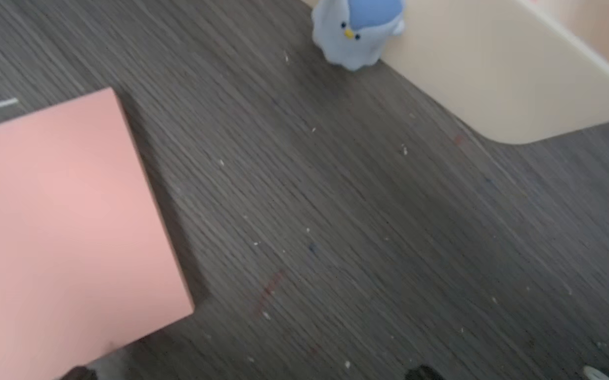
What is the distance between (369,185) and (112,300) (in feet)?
0.332

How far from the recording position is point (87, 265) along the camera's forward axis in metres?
0.098

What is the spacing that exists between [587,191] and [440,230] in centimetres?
7.7

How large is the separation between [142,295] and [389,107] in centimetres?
11.7

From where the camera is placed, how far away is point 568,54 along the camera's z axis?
0.106m

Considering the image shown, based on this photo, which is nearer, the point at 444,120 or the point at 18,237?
the point at 18,237

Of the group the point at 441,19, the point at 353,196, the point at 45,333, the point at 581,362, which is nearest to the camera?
the point at 45,333

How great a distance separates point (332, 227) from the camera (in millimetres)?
131

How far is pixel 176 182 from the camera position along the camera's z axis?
11.6 centimetres

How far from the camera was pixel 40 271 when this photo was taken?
0.310ft

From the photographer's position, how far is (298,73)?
0.136 m

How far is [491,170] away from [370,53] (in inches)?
2.97

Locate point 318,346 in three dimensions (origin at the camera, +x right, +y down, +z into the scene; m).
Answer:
(0.004, 0.054, 0.123)

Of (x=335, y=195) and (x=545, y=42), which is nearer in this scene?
(x=545, y=42)

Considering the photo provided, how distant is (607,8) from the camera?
0.474 ft

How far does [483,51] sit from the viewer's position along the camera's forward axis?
11.8 cm

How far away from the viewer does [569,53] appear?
0.347 feet

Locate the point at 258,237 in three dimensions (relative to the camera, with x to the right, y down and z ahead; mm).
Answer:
(-18, 17, 122)

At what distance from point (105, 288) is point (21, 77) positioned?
77mm

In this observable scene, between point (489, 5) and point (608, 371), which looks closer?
point (489, 5)

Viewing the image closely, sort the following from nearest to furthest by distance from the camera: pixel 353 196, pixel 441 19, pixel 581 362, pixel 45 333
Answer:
1. pixel 45 333
2. pixel 441 19
3. pixel 353 196
4. pixel 581 362

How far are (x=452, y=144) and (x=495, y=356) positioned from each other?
8.2 cm

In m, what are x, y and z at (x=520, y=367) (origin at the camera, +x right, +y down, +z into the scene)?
(0.085, 0.067, 0.147)
